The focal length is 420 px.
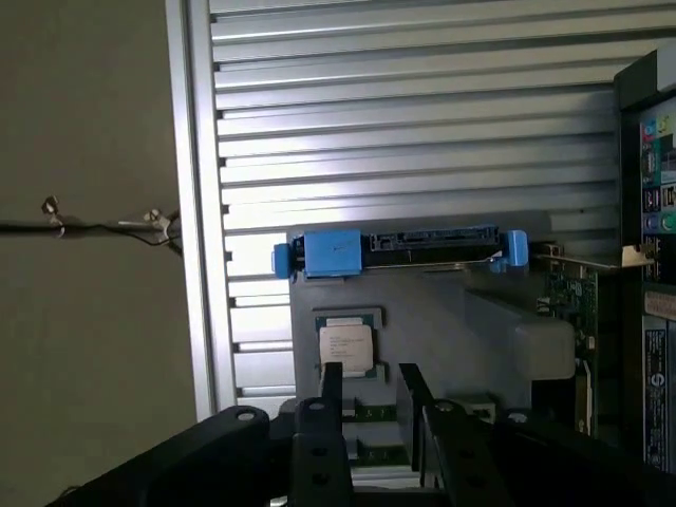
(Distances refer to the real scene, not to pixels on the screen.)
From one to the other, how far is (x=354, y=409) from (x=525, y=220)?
0.205 m

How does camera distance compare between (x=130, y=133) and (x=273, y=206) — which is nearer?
(x=273, y=206)

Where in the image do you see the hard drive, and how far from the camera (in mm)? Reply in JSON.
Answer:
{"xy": [396, 250], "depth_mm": 192}

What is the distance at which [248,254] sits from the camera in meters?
0.349

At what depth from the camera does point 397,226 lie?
343 millimetres

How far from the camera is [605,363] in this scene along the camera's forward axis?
0.337 metres

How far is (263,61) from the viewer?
1.117 feet

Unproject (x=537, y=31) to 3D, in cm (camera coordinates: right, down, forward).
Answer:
(16.0, -18.2, 32.9)

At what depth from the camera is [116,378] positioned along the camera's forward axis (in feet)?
3.967

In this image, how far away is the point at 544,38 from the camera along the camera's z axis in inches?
12.97

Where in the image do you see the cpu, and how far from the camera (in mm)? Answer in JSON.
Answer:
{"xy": [346, 348], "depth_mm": 327}

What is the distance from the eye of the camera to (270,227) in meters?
0.348

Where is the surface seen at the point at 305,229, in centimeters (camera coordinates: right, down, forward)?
(-2.6, -2.4, 34.7)

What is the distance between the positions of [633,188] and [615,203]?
0.023 meters

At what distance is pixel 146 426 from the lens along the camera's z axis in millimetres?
1209

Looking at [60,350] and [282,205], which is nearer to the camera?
[282,205]

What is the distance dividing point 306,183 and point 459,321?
16.9 centimetres

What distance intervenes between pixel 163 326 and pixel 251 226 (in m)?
0.972

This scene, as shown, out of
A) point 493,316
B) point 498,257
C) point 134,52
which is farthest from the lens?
point 134,52
